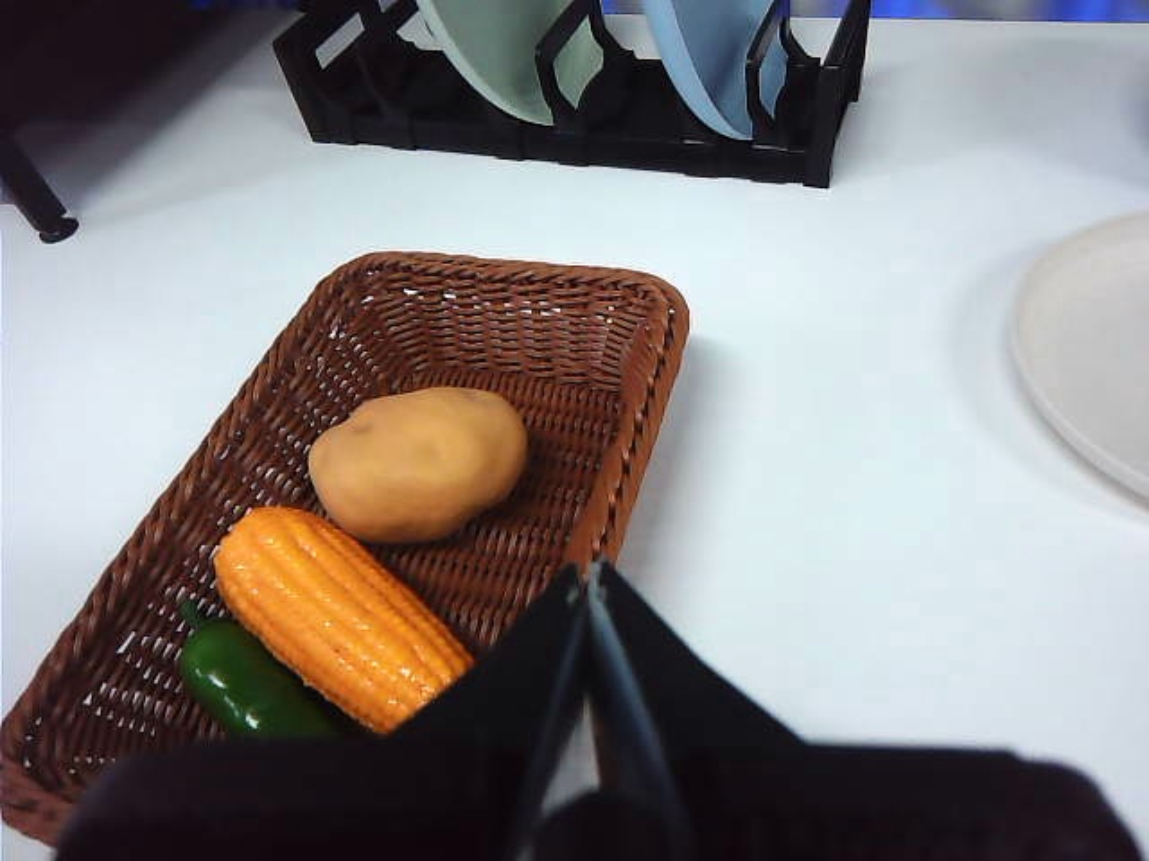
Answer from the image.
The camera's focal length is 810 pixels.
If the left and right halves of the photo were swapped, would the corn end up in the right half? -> yes
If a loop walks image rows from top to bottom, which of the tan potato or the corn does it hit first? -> the tan potato
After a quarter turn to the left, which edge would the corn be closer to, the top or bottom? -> bottom
